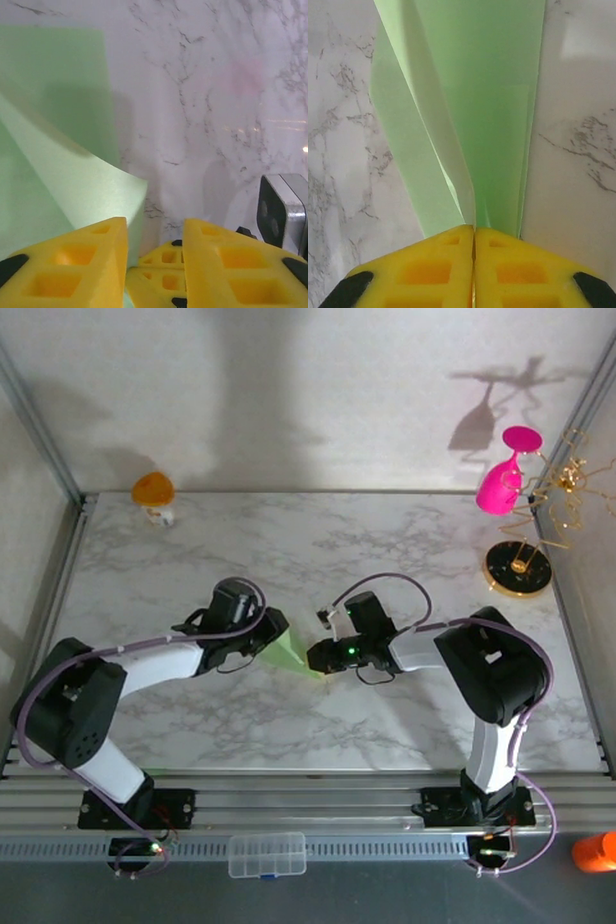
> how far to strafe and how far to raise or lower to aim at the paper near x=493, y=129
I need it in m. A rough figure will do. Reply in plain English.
Move 0.01 m to the right and 0.03 m up to align with the paper near x=493, y=129.
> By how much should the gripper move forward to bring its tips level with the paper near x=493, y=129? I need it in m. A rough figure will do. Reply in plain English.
0.02 m forward.
